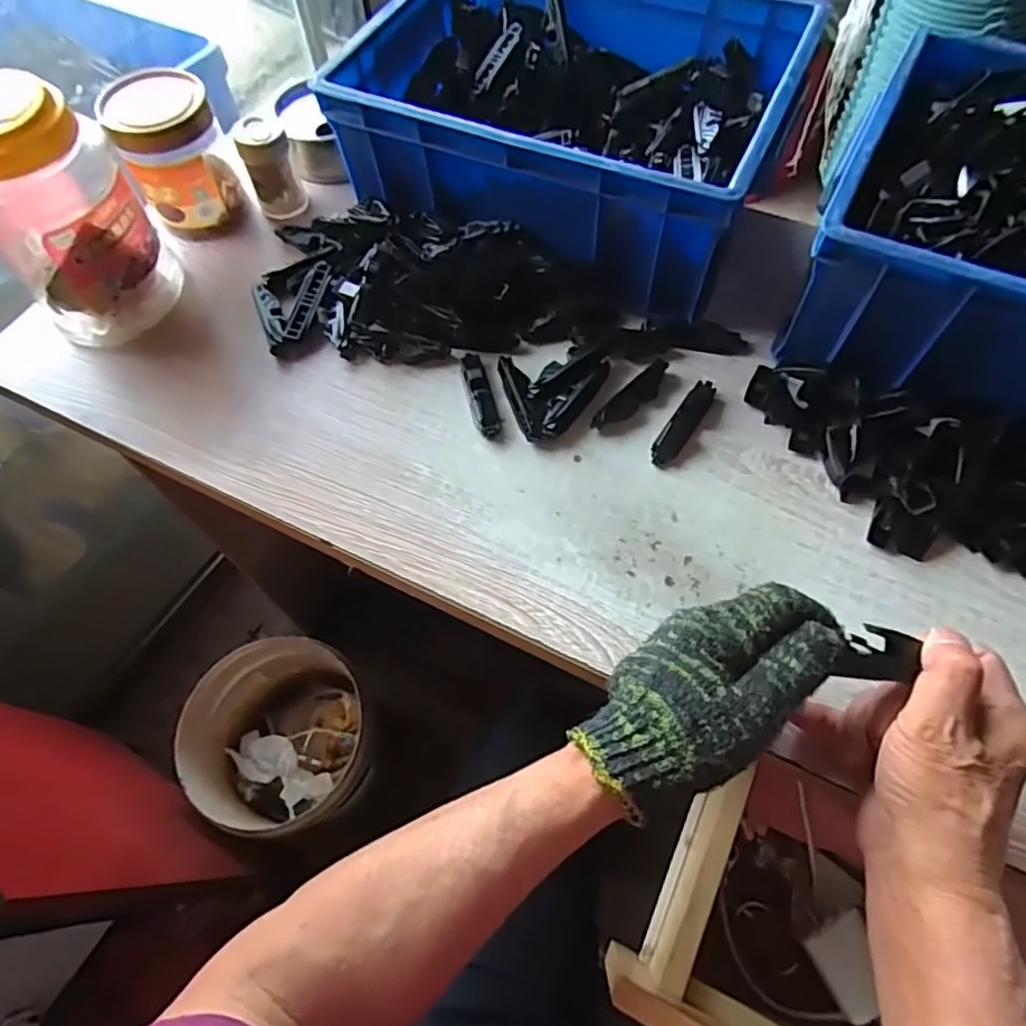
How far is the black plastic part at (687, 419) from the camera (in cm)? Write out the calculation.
Opposite edges: (711, 382), (655, 466)
Real span ≈ 7.7 cm
Apparent span = √((711 − 655)² + (466 − 382)²) = 101 px
Focal length ≈ 640 px
Distance = focal length × real span / apparent span = 640 × 7.7 / 101 = 48.8 cm
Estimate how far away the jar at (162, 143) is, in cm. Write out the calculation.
Opposite edges: (135, 71), (216, 234)
Real span ≈ 15.9 cm
Apparent span = √((216 − 135)² + (234 − 71)²) = 182 px
Distance = focal length × real span / apparent span = 640 × 15.9 / 182 = 55.9 cm
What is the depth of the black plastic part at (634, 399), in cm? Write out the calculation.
Opposite edges: (591, 427), (668, 362)
Real span ≈ 7.7 cm
Apparent span = √((668 − 591)² + (427 − 362)²) = 101 px
Distance = focal length × real span / apparent span = 640 × 7.7 / 101 = 48.8 cm
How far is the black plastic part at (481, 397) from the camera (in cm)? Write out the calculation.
Opposite edges: (466, 353), (493, 440)
Real span ≈ 7.1 cm
Apparent span = √((493 − 466)² + (440 − 353)²) = 91 px
Distance = focal length × real span / apparent span = 640 × 7.1 / 91 = 49.9 cm
